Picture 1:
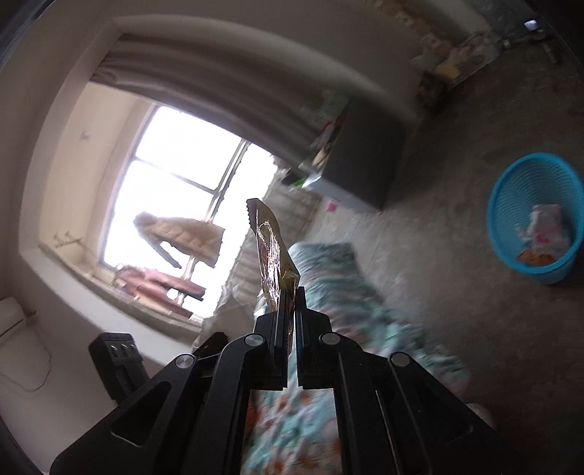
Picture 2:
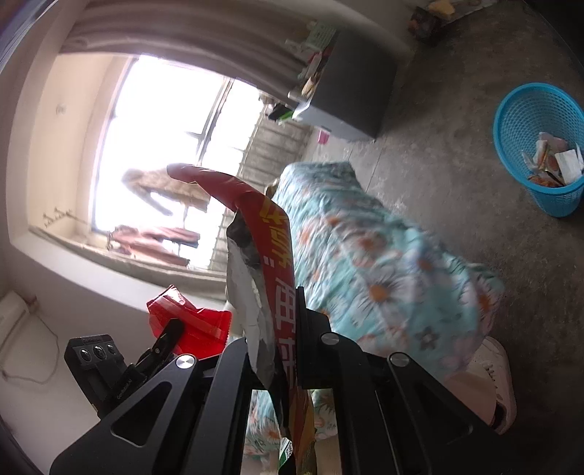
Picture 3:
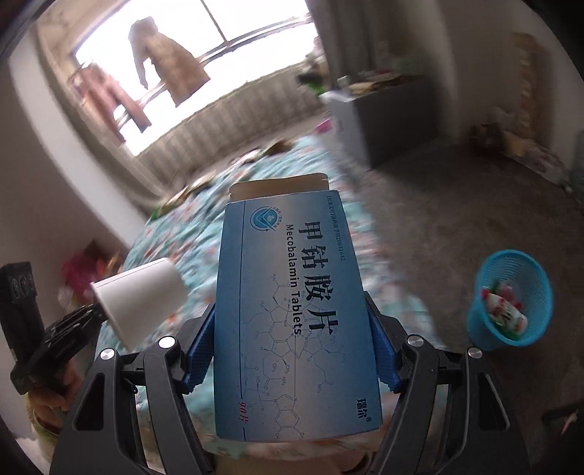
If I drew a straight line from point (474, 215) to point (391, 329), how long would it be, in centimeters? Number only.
96
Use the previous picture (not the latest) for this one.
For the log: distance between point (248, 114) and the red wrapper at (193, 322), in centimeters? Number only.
238
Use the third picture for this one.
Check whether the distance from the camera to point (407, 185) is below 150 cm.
Yes
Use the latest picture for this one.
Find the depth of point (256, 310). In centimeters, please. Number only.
10
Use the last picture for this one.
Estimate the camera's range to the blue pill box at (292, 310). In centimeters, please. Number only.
10
